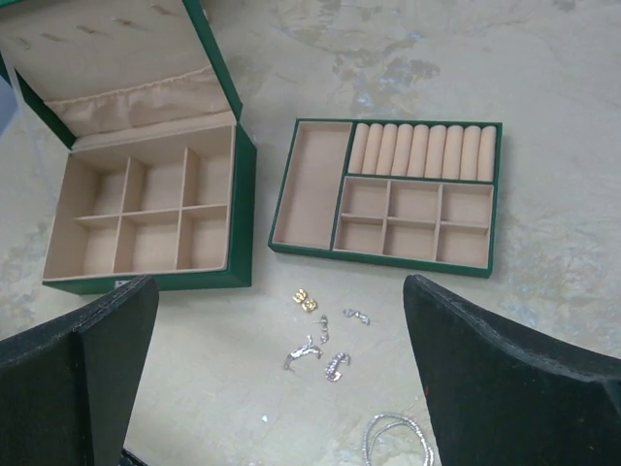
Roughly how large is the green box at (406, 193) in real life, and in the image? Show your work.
True size ≈ 21.6 cm
Edge pixels: (281, 184), (496, 200)
Apparent size = √((496 − 281)² + (200 − 184)²) = 216 px
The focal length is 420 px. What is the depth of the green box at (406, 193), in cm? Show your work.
Distance from the camera = focal length × true size / apparent size = 420 × 21.6 / 216 = 42.0 cm
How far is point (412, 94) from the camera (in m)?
0.477
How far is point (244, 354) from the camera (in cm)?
43.5
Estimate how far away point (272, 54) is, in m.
0.555
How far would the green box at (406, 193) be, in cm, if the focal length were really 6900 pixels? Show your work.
Distance from the camera = focal length × true size / apparent size = 6900 × 21.6 / 216 = 690.0 cm
